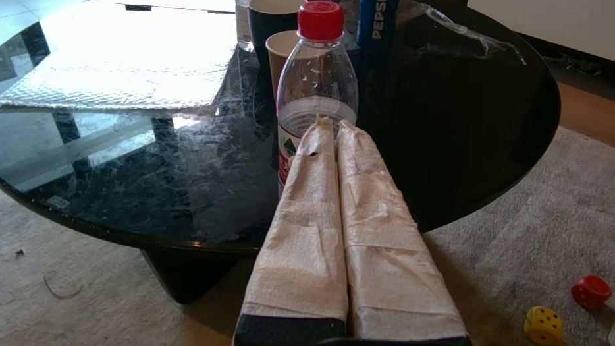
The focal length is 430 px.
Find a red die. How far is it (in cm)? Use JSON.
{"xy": [590, 290], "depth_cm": 84.1}
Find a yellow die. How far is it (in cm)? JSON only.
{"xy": [543, 323], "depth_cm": 78.5}
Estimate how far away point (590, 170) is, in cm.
121.6
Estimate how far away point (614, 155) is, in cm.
127.6
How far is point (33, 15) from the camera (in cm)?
177.1
